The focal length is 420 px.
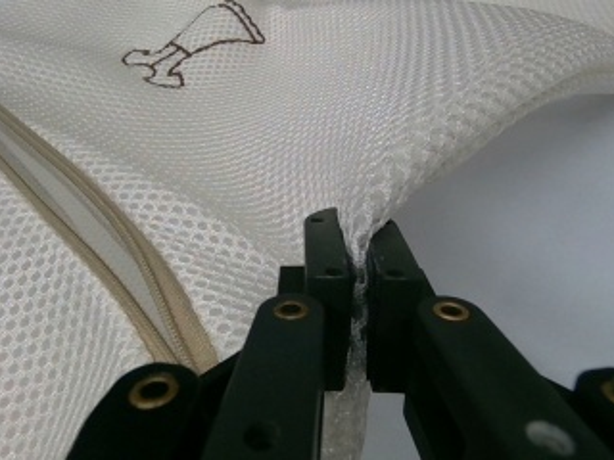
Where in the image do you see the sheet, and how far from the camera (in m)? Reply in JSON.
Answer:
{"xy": [526, 62], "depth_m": 0.124}

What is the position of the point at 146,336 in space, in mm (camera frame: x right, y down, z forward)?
(-43, 29, 113)

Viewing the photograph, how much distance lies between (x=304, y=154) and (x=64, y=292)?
4.11 inches

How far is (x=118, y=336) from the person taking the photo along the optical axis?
119 millimetres

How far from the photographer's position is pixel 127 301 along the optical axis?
0.123m

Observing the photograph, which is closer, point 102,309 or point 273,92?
point 102,309

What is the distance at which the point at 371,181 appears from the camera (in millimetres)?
103

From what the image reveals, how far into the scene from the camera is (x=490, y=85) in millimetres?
116

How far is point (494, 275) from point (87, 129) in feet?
0.641

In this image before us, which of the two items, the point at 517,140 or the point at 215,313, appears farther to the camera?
the point at 517,140

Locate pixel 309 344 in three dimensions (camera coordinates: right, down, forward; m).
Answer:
(0.000, 0.017, 0.063)

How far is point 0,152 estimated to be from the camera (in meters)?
0.183

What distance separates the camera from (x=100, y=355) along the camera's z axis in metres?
0.118

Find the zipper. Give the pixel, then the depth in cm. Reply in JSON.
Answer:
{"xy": [85, 238], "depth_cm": 14.6}

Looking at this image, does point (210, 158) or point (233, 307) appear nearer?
point (233, 307)

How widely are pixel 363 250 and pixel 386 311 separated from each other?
20 millimetres

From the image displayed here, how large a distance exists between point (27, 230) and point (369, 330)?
0.133 m

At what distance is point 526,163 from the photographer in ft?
0.642

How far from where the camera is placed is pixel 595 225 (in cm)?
17.4
